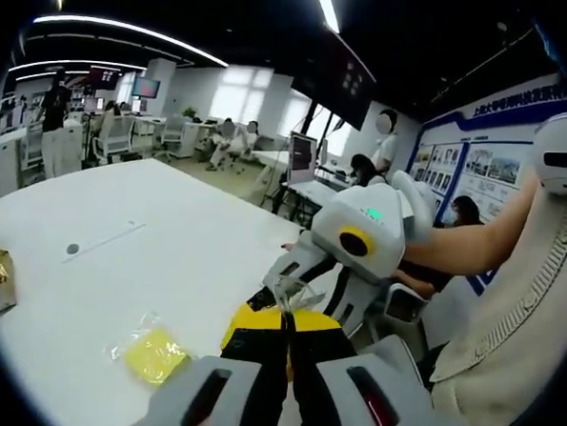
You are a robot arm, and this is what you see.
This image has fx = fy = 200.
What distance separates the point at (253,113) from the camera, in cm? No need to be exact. Estimated at 482 cm.
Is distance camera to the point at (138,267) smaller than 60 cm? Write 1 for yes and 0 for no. 1
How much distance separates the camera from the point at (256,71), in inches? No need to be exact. Approximately 176 in.
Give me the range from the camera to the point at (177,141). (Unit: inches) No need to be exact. That's 137 in.
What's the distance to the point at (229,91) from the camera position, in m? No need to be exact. Around 4.78 m.
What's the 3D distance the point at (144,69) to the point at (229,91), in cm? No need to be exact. It comes to 341 cm.
